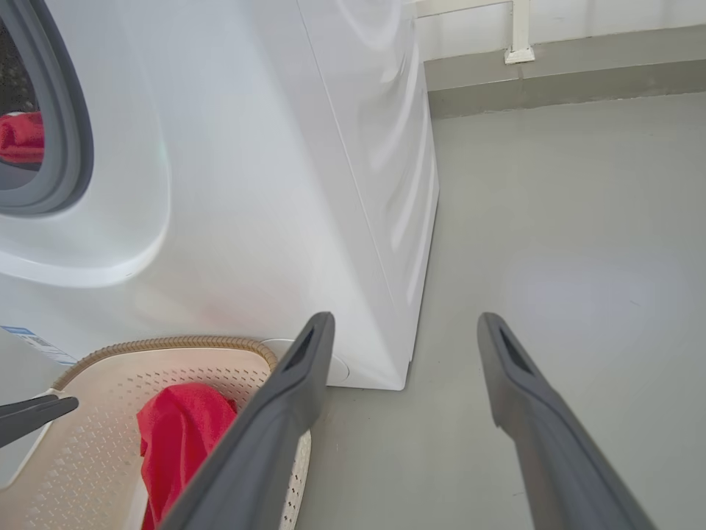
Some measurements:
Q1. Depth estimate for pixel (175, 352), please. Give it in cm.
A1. 41.1 cm

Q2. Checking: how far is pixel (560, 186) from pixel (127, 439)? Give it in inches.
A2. 28.2 in

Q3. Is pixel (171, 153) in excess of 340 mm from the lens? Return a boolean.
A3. false

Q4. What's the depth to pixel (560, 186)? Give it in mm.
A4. 564 mm

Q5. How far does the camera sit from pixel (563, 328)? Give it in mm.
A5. 404 mm

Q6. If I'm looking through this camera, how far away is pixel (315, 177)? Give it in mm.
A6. 214 mm

